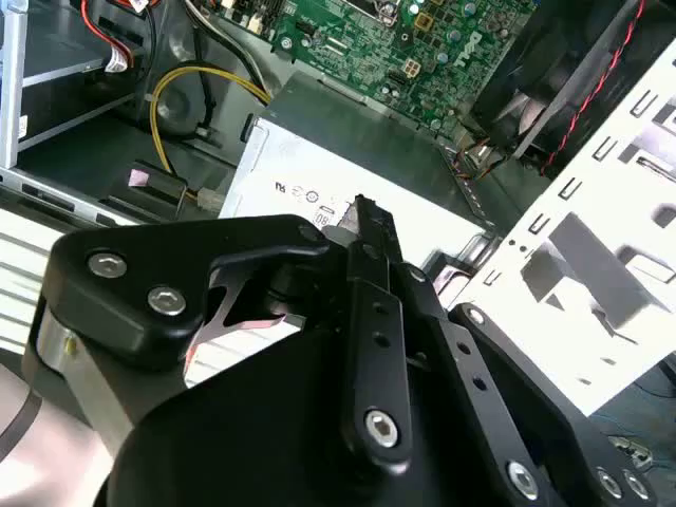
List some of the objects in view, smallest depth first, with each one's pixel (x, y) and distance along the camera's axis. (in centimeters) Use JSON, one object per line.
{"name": "black cooling fan", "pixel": [529, 102], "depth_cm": 22.7}
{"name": "yellow cable", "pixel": [168, 77], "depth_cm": 28.7}
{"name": "green motherboard", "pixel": [429, 61], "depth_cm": 30.7}

